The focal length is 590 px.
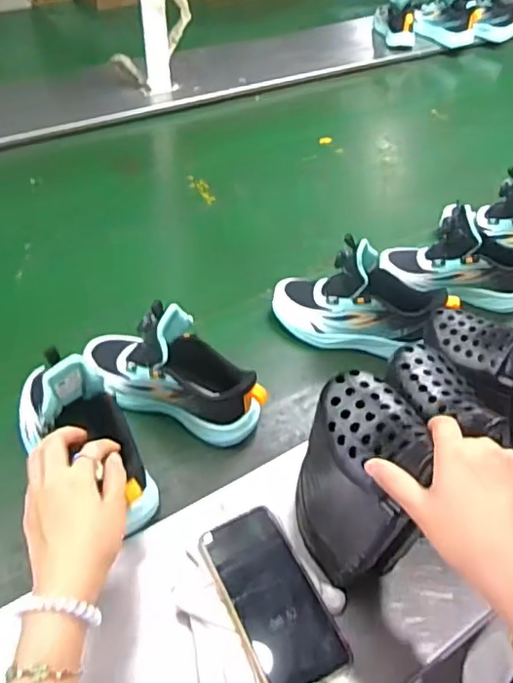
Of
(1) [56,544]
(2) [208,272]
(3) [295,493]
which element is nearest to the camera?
(1) [56,544]

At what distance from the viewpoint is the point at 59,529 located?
0.47 m

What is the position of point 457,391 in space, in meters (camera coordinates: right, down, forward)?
(0.174, 0.043, 0.507)

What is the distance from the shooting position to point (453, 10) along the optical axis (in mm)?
1408

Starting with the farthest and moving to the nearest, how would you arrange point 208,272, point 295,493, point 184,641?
point 208,272 → point 295,493 → point 184,641

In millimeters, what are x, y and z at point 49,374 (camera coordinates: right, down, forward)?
(-191, 30, 561)

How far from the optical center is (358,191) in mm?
1129

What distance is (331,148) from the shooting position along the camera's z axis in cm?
113.4

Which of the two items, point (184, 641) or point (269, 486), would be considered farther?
point (269, 486)

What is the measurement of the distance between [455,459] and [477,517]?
0.04m

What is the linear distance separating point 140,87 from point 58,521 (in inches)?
38.36

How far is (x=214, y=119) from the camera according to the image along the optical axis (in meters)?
1.24

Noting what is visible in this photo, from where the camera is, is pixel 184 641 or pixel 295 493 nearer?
pixel 184 641

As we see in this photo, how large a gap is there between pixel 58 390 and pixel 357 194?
750 millimetres

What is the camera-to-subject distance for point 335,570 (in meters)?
0.55

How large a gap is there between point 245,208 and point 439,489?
89.1cm

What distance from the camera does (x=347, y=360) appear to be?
0.77 metres

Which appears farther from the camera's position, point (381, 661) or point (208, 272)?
point (208, 272)

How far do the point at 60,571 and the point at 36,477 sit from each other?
80 millimetres

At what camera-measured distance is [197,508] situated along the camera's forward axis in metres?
0.60

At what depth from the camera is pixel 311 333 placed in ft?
2.51

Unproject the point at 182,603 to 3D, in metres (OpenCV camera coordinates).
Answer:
(-0.064, 0.229, 0.539)

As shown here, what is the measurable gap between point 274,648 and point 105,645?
150 millimetres
